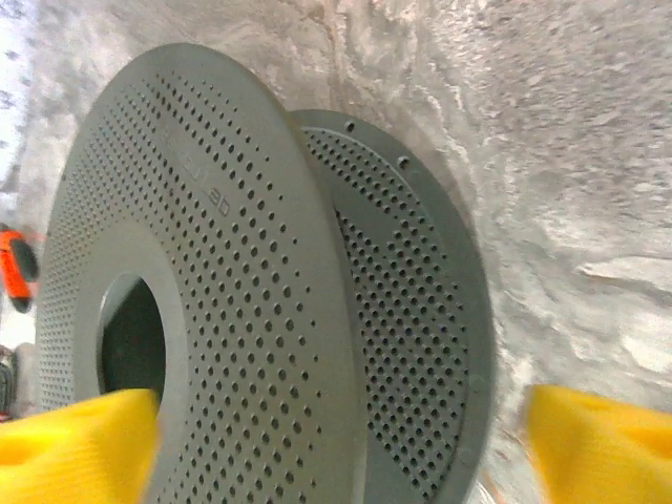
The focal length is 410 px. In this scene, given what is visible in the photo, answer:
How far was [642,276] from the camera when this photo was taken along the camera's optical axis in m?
0.099

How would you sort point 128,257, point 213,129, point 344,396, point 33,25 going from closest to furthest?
1. point 344,396
2. point 213,129
3. point 128,257
4. point 33,25

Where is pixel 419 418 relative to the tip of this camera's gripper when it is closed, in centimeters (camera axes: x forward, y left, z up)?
(3.9, -2.5, -1.8)

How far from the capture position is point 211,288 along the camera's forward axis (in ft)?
0.325

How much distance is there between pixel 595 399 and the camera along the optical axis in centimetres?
8.1

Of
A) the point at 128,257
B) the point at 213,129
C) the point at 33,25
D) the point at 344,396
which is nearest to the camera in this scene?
the point at 344,396

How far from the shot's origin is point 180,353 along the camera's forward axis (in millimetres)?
108

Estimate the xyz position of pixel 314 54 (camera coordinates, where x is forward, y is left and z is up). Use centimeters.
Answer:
(17.7, 1.0, 8.6)

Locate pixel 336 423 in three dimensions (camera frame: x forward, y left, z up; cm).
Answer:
(7.2, 0.0, -3.0)

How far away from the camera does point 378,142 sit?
0.150 m

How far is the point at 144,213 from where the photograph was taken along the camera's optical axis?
0.412 feet

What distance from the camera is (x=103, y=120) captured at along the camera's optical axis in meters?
0.152

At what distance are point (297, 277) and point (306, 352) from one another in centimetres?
1.4

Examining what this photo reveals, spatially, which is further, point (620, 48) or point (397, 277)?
point (397, 277)

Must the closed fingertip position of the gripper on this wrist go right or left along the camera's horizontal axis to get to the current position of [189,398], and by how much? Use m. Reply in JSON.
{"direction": "left", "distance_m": 0.039}

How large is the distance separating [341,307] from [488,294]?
0.220ft

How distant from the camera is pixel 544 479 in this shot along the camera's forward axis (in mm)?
90

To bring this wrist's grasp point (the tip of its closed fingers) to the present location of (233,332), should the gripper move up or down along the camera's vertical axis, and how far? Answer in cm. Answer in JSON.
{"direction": "up", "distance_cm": 1.7}

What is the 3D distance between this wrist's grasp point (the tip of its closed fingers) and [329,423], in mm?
22

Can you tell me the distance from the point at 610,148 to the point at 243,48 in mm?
180

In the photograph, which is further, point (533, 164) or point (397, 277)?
point (397, 277)

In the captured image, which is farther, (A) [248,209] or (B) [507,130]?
(B) [507,130]

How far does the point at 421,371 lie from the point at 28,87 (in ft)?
1.998

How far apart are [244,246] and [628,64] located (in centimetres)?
10.6

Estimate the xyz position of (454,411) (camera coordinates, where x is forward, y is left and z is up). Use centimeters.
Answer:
(12.5, -3.6, -4.9)

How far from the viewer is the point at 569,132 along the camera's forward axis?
0.111 meters

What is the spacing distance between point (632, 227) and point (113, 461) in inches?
5.02
